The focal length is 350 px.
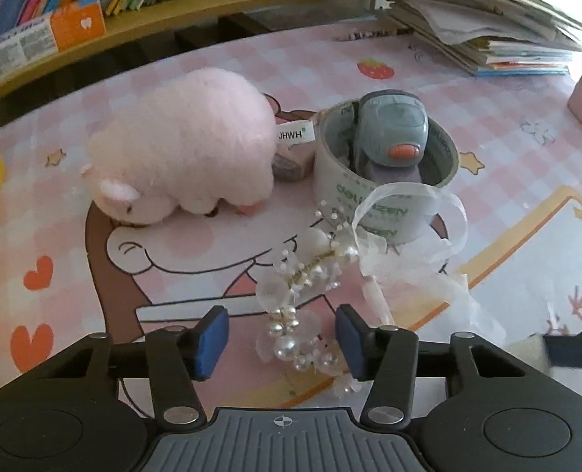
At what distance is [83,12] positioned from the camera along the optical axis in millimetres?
256

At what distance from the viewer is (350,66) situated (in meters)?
0.312

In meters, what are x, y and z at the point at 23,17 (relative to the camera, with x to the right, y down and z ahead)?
(-0.306, -0.250, 0.249)

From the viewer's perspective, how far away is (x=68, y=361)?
74mm

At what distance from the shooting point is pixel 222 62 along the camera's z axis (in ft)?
1.016

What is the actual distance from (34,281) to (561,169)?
0.424 meters

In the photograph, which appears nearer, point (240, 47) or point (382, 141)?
point (382, 141)

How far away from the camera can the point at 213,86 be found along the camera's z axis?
0.524 ft

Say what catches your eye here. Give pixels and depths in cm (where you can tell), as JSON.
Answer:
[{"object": "grey toy", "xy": [391, 131], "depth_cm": 16.9}, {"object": "pink plush pig", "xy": [184, 154], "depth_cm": 15.6}, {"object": "tape roll", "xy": [382, 183]}]

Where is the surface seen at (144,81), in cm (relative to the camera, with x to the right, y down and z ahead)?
(-14.2, -14.9, 29.2)

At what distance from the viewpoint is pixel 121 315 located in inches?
6.50

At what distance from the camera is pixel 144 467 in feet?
0.146

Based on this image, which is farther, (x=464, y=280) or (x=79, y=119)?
(x=79, y=119)

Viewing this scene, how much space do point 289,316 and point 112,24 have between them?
0.371 m

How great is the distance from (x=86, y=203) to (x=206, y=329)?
154 millimetres

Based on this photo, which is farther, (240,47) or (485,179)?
(240,47)

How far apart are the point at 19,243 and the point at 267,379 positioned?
0.188 m

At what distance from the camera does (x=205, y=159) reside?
0.525 ft
